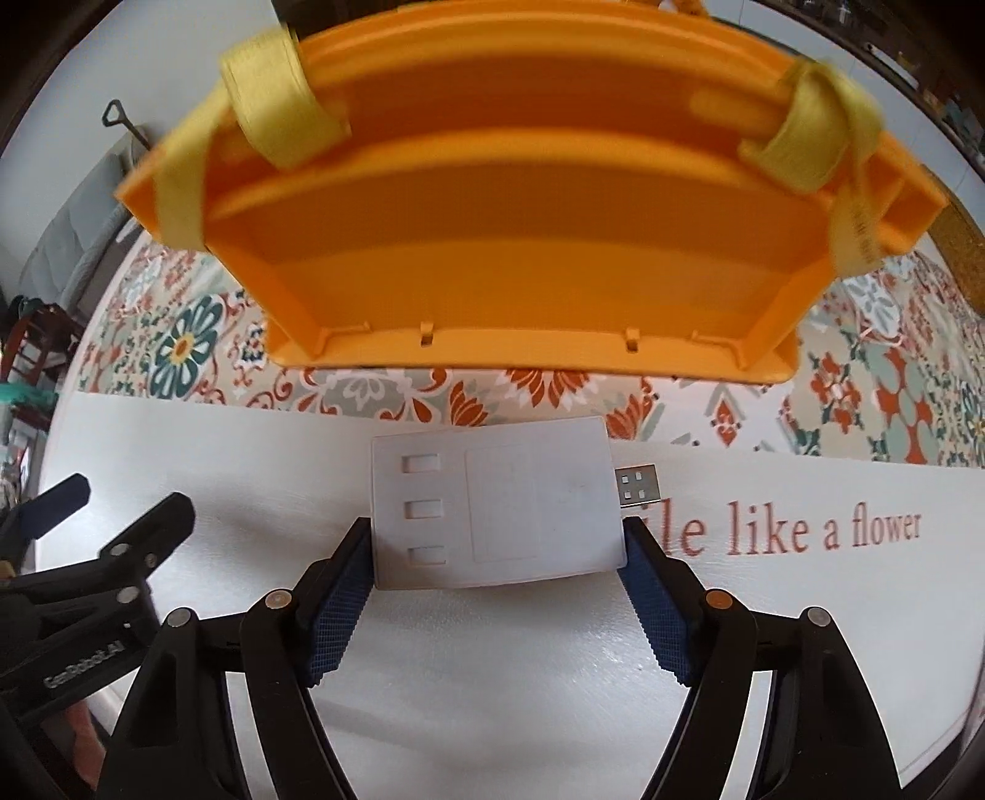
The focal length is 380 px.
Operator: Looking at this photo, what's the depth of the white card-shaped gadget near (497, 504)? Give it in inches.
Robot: 4.3 inches.
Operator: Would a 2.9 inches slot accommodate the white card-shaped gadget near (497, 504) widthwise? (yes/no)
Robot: Yes.
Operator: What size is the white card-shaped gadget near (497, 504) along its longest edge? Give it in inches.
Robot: 2.9 inches.
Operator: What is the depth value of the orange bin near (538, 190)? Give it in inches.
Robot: 3.7 inches.
